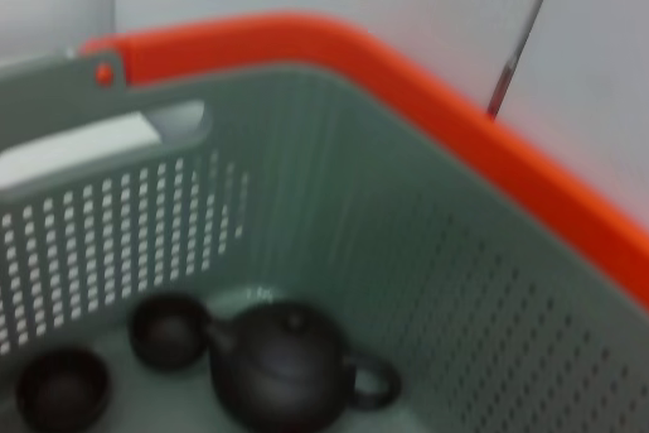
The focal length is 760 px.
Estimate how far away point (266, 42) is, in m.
0.39
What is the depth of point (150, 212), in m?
0.41
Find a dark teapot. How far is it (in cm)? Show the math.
Pixel: (285, 369)
Opposite edges: (278, 303), (323, 428)
Span in pixels = √((323 − 278)² + (428 − 303)²) = 133 px
True span ≈ 7.2 cm
Distance from the camera = focal length × true span / span in pixels = 760 × 7.2 / 133 = 41.1 cm
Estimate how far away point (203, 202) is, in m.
0.43
